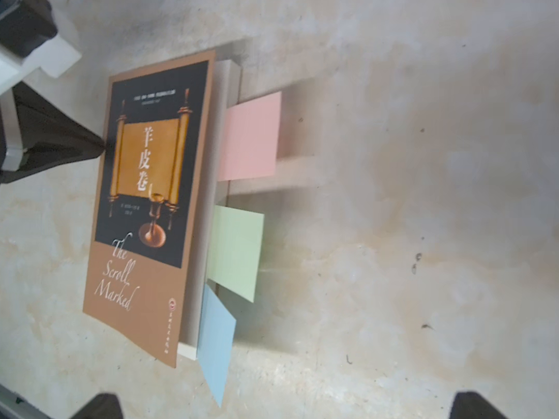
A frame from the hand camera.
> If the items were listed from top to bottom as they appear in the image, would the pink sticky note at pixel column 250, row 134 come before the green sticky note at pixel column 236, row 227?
Yes
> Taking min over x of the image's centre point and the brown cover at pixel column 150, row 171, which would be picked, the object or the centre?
The object
